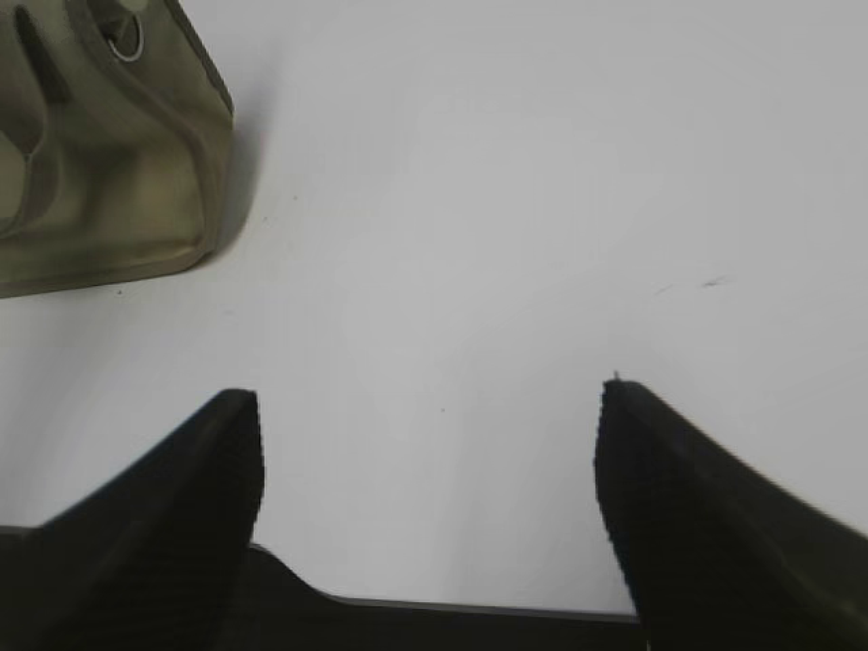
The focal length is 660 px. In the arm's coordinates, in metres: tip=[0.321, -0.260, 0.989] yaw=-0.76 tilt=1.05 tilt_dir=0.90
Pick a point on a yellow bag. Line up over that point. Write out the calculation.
Yellow bag: pixel (103, 148)
Going straight down, the gripper lands at: (500, 641)
Gap right in the picture ≈ -0.209 m
Gap up in the picture ≈ 0.254 m
Picture right, in the arm's axes = (cos(yaw), sin(yaw)) = (cos(-0.76), sin(-0.76)) = (0.725, -0.689)
Picture up, in the arm's axes = (-sin(yaw), cos(yaw)) = (0.689, 0.725)
Move = gap right * picture right + gap up * picture up = -0.209 * (0.725, -0.689) + 0.254 * (0.689, 0.725) = (0.023, 0.328) m
Goal = tip + move = (0.321, -0.260) + (0.023, 0.328) = (0.344, 0.068) m
Length of the move = sqrt(0.023^2 + 0.328^2) = 0.329 m
Lined up before moving (within 0.02 m)? 0.329 >= 0.02, so no
